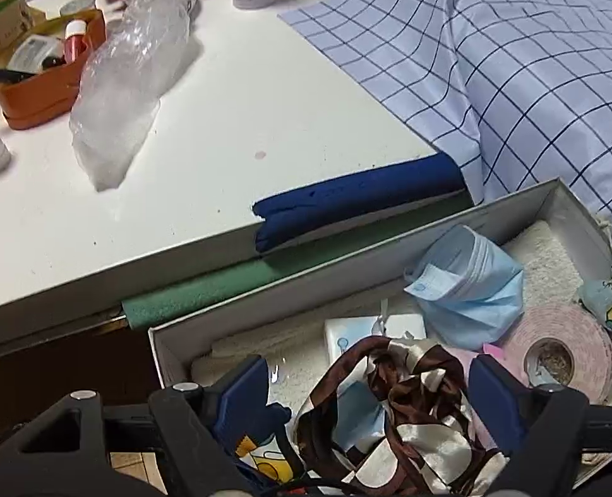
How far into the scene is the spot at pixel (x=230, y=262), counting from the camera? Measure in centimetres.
40.8

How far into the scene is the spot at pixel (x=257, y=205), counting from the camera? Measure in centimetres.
39.7

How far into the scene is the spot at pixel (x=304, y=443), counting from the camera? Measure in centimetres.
26.5

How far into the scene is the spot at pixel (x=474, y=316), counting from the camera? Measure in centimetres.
31.4

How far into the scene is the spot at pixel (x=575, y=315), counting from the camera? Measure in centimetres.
28.2

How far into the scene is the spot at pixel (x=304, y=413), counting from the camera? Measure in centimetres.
26.2

